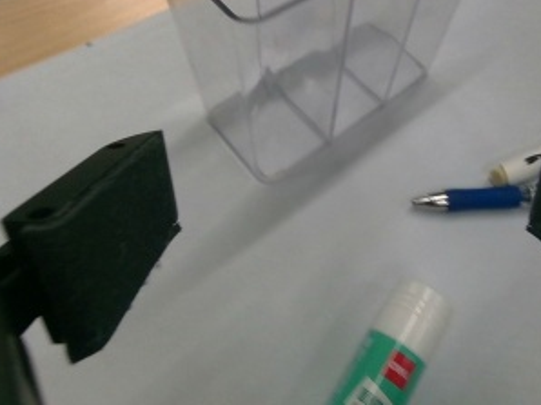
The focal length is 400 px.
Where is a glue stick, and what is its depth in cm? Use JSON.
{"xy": [407, 327], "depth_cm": 15.0}
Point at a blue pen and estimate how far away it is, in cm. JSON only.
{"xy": [452, 200], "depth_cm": 19.4}
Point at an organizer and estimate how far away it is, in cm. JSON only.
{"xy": [311, 42], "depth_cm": 14.8}
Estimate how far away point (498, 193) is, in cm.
19.7
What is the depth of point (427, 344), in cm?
15.2
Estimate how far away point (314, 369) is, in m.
0.163
